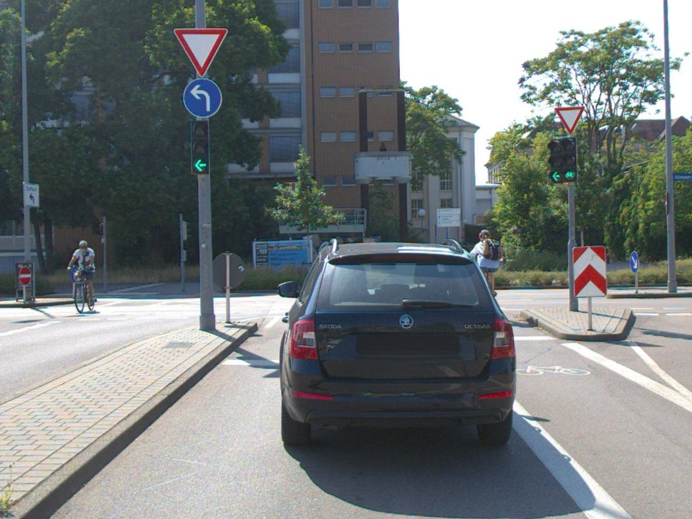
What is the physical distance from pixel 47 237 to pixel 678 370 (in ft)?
169

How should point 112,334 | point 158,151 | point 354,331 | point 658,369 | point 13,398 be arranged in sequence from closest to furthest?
1. point 354,331
2. point 13,398
3. point 658,369
4. point 112,334
5. point 158,151

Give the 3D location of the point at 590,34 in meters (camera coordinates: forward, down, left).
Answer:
(69.00, -15.77, -18.02)

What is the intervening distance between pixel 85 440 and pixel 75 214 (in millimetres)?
47343

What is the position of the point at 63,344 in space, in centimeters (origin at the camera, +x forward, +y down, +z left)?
(1505, 126, 441)

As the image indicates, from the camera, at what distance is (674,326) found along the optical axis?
16.1 meters

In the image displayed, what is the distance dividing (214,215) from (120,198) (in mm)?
5425

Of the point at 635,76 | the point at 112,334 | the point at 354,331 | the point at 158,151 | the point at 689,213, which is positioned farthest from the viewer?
the point at 635,76

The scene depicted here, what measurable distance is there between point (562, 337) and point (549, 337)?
0.25 meters

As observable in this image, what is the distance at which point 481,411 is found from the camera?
6.25 metres

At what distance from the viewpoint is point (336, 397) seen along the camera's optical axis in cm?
626

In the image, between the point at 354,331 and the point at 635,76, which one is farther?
the point at 635,76

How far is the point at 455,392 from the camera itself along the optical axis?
20.5ft

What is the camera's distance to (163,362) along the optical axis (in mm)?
10979

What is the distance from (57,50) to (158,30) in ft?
18.4

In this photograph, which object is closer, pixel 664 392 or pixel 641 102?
pixel 664 392

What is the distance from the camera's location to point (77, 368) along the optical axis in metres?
10.6

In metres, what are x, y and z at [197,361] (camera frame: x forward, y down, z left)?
(11.06, 1.12, 1.71)

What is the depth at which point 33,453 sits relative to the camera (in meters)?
6.42

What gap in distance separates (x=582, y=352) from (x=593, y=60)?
187 feet

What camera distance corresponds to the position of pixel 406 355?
631 centimetres

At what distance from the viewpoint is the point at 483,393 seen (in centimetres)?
626

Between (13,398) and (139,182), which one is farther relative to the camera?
(139,182)
